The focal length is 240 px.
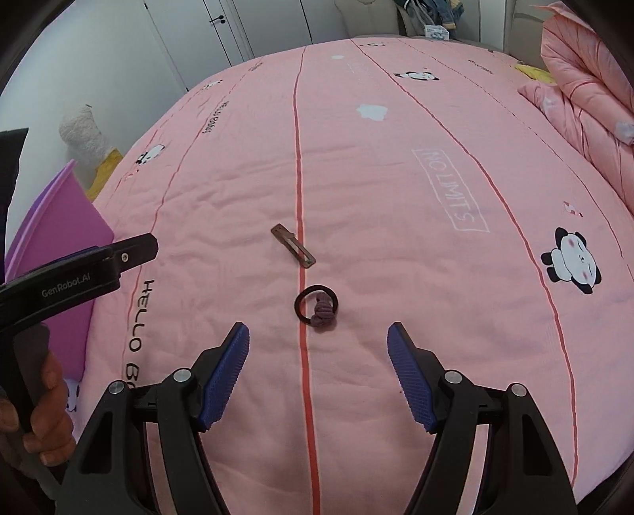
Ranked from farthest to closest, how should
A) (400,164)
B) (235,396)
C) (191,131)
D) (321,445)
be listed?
(191,131), (400,164), (235,396), (321,445)

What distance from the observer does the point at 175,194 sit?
0.35 metres

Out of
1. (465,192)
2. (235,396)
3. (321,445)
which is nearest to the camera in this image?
(321,445)

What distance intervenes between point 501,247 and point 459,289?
2.97 inches

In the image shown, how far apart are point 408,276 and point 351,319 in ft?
0.21

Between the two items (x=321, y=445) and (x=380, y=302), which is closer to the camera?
(x=321, y=445)

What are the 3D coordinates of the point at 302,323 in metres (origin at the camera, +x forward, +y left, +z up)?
(0.206, 0.014, -0.045)

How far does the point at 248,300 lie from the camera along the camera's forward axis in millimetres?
228

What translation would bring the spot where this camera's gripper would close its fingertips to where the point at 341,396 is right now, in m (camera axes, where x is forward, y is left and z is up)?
(0.040, -0.017, -0.060)

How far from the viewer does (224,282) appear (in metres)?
0.24

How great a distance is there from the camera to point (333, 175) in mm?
292

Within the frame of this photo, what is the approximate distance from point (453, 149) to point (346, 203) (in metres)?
0.20

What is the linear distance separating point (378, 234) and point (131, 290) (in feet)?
1.09

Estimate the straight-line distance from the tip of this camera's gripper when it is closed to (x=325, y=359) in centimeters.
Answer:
6.7

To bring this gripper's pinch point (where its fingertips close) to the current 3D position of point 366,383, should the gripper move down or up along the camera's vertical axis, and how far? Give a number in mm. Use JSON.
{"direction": "down", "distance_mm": 50}

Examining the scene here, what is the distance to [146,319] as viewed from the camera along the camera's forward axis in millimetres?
242

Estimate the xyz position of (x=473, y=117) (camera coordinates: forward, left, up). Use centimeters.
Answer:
(32.7, -29.7, 29.3)

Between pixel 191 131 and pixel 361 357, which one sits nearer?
pixel 361 357

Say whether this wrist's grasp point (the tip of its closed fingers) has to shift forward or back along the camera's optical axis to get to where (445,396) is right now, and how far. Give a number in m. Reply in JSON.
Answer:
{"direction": "back", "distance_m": 0.064}

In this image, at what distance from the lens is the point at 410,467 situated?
0.13 m

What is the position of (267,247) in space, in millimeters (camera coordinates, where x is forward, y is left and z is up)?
(256, 55, 24)

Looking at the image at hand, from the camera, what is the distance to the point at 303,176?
302 millimetres

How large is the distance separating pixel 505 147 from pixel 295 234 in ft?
1.22

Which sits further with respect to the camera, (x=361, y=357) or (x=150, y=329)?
(x=150, y=329)

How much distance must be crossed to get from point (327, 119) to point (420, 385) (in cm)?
43.9

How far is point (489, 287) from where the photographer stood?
18.3 cm

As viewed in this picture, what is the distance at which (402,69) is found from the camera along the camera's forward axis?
498 millimetres
